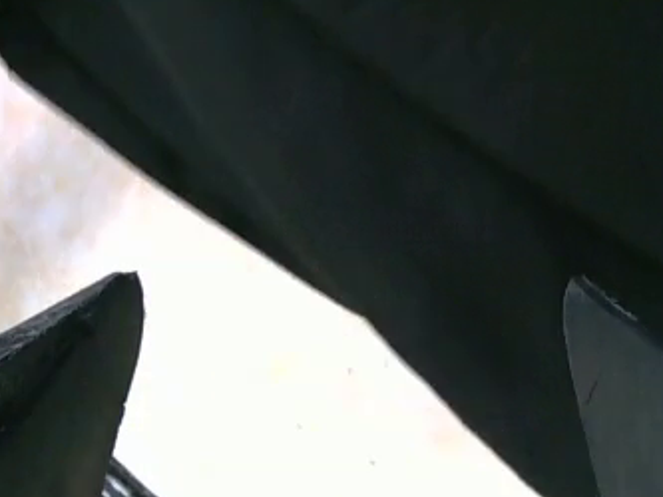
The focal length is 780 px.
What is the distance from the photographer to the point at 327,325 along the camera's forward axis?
448mm

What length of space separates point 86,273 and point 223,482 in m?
0.18

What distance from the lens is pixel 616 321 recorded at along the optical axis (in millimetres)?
120

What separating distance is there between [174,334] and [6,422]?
404mm

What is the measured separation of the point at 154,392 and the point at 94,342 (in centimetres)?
37.3

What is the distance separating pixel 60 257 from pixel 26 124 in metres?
0.14

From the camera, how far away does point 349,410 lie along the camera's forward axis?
42.5 cm

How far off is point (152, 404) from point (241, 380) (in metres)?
0.06

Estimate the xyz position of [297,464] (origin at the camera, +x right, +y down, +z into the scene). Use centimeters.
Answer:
(-1.8, 11.5, 42.9)

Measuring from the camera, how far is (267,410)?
44.8 cm

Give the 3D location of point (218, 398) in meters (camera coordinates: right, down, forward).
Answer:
(-0.065, 0.086, 0.466)

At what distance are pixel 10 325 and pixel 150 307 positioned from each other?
0.396 feet

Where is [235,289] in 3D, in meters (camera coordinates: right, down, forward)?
(-0.058, 0.024, 0.485)

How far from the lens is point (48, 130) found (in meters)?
0.62

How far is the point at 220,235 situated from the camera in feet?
1.66

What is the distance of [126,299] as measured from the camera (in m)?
0.14

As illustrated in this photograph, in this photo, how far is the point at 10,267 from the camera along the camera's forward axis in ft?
1.91

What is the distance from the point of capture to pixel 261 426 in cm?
44.6
